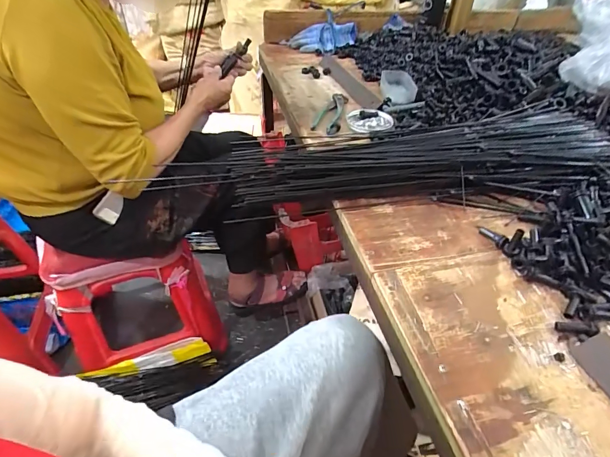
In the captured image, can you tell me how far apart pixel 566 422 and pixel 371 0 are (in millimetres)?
2129

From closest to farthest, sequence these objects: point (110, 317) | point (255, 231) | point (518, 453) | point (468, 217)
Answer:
1. point (518, 453)
2. point (468, 217)
3. point (255, 231)
4. point (110, 317)

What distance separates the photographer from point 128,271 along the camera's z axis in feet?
2.86

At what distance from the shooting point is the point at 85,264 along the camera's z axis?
81.8 centimetres

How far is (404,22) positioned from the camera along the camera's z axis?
108.0 cm

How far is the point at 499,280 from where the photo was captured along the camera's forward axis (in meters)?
0.45

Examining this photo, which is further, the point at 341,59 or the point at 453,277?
the point at 341,59

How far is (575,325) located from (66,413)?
0.49m

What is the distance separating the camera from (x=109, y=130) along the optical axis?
1.943 ft

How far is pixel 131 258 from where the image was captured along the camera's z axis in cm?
82.8

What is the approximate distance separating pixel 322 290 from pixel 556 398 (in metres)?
0.73

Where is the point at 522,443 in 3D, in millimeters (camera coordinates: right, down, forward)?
(186, 184, 318)

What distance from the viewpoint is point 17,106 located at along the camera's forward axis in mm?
567

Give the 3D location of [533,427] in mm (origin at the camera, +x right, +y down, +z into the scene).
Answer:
(202, 176, 328)

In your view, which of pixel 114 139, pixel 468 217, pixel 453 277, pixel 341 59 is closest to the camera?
pixel 453 277

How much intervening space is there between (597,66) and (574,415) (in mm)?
689

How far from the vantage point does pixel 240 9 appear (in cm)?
188.4

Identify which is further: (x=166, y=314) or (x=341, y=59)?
(x=166, y=314)

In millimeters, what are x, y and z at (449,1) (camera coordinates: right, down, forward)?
(429, -674, 1102)

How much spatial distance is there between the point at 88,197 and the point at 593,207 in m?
0.81

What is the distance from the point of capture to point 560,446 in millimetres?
317

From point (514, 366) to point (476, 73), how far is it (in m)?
0.72

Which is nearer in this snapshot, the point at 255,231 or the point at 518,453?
the point at 518,453
